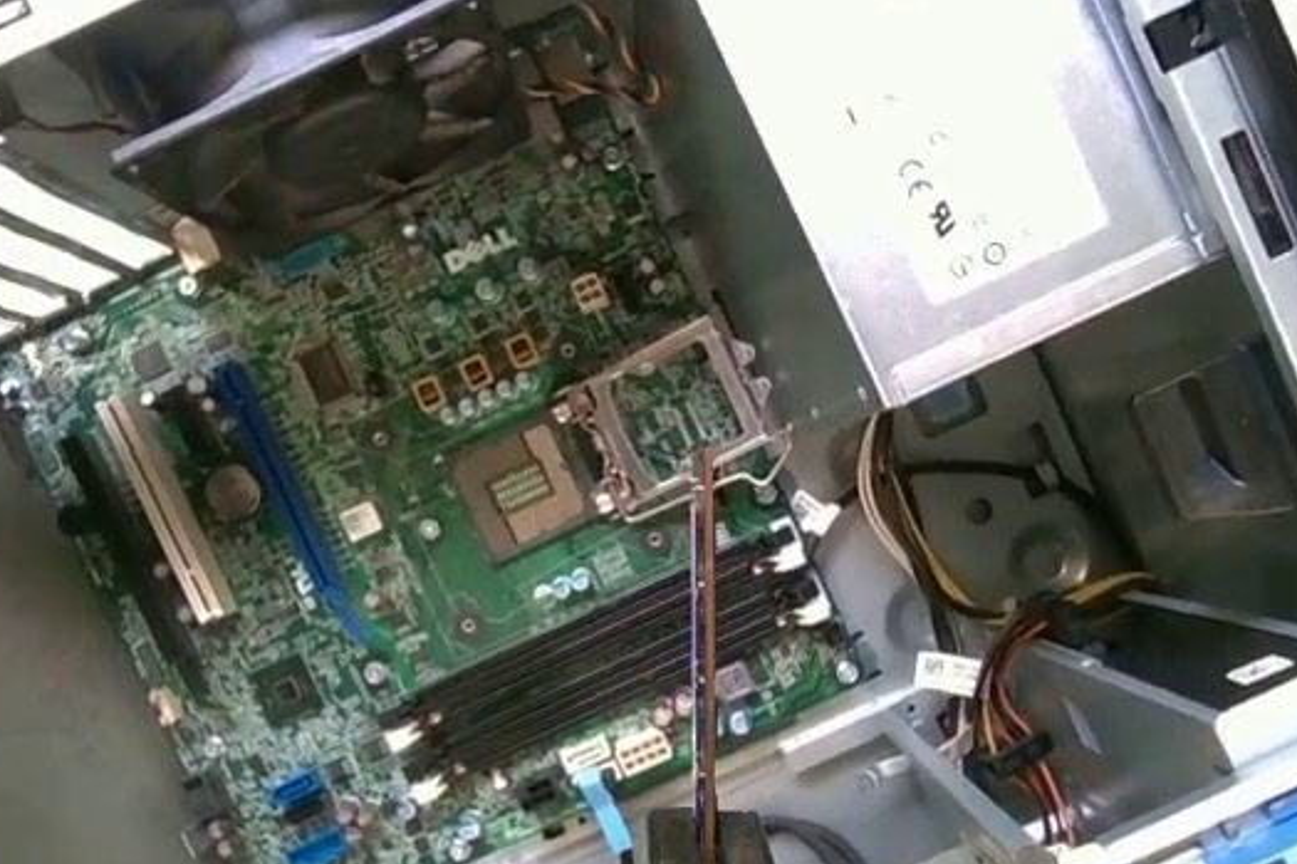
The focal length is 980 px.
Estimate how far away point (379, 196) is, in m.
0.29
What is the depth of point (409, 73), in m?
0.23
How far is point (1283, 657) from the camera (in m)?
0.23
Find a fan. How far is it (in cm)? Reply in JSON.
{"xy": [298, 90], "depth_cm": 21.8}
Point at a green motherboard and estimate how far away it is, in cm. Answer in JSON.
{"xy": [325, 466], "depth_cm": 35.6}
